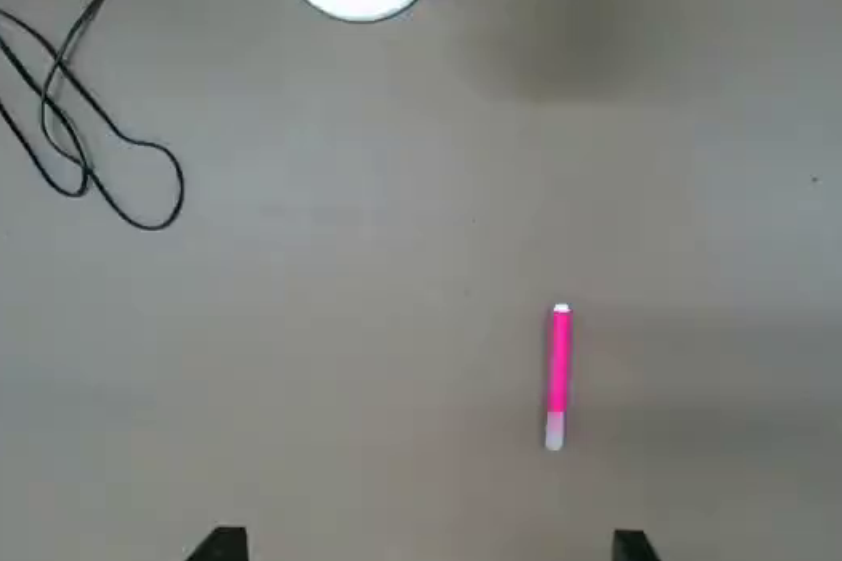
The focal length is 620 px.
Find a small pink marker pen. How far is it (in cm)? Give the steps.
Position in the image: (562, 311)
Edges: (555, 449), (562, 304)
Size in pixels = √((562 − 555)² + (449 − 304)²) = 145 px
Physical size ≈ 13.2 cm
Distance from the camera = focal length × physical size ÷ size in pixels = 620 × 13.2 ÷ 145 = 56.4 cm
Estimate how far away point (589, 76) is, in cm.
53.3
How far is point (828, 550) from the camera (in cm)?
58.2
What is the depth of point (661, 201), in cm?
54.4
